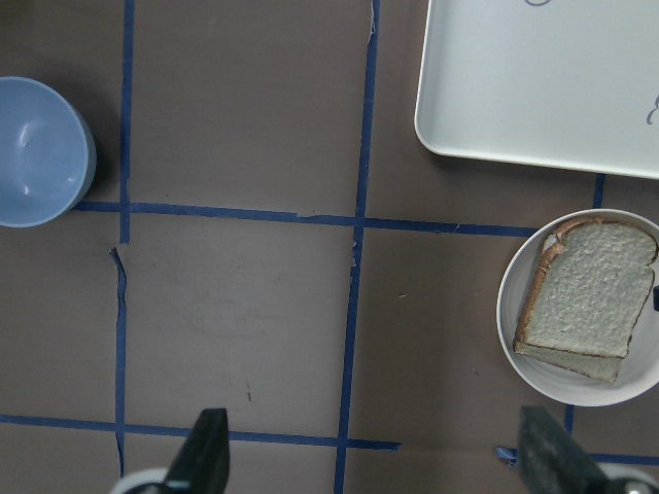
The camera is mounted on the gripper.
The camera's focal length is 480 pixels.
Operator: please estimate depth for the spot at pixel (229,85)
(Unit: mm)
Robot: The spot at pixel (229,85) has a depth from the camera of 474mm.
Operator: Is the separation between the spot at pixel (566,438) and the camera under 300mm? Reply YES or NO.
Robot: YES
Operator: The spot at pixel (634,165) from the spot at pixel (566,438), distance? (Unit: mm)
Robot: The 3D distance between the spot at pixel (634,165) and the spot at pixel (566,438) comes to 454mm.
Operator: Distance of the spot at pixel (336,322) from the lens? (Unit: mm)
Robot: From the look of it, the spot at pixel (336,322) is 500mm from the camera.
